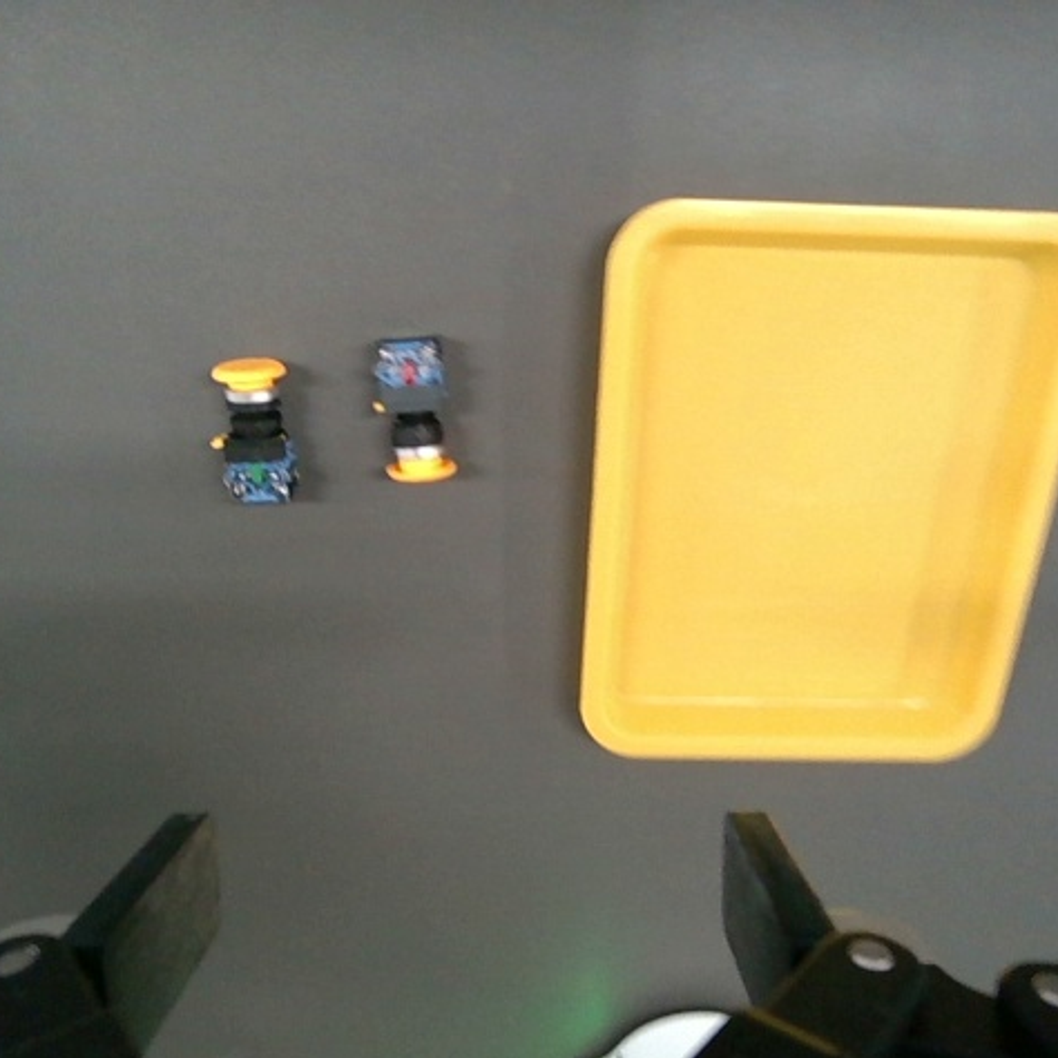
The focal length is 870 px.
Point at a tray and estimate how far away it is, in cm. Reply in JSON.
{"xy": [818, 735], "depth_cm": 55.9}
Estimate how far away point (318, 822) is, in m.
0.60
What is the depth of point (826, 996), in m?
0.10
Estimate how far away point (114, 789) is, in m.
0.59
